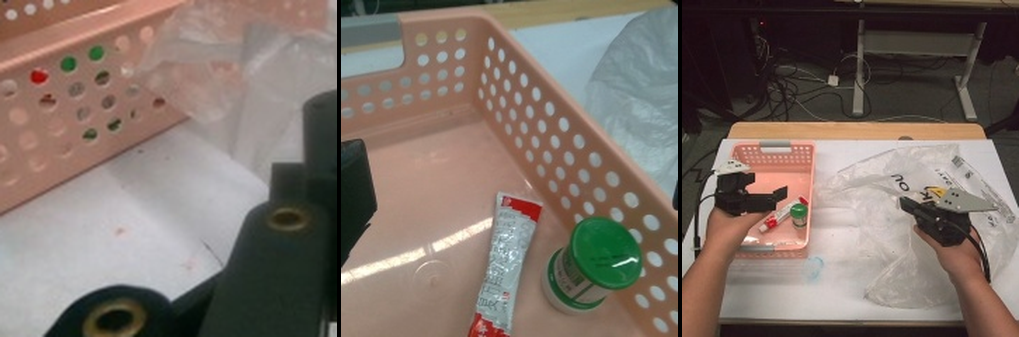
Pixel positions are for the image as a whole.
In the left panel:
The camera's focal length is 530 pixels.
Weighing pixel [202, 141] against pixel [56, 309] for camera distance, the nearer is pixel [56, 309].
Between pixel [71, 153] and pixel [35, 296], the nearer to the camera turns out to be pixel [35, 296].
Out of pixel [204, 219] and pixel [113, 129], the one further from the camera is pixel [113, 129].
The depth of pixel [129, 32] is 11.2 in.
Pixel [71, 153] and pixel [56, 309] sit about 3.4 in from each other.
